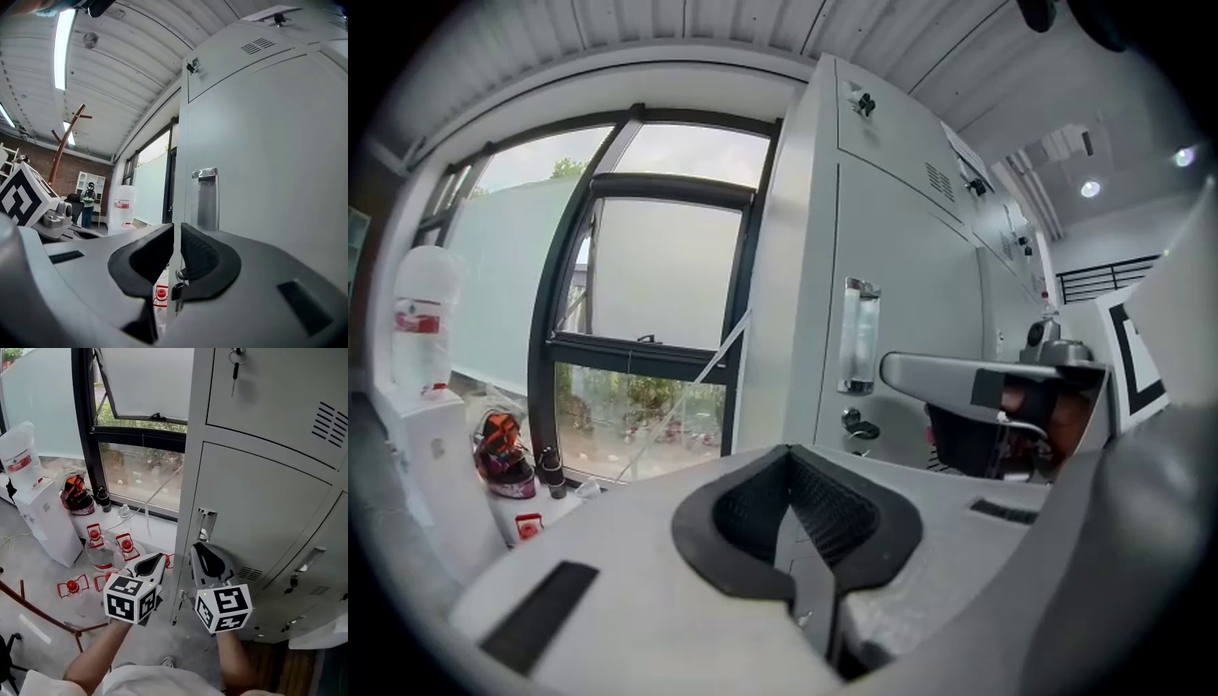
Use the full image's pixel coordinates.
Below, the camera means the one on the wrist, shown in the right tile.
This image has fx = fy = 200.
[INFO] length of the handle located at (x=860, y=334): 104 millimeters
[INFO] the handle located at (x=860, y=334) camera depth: 183 millimeters
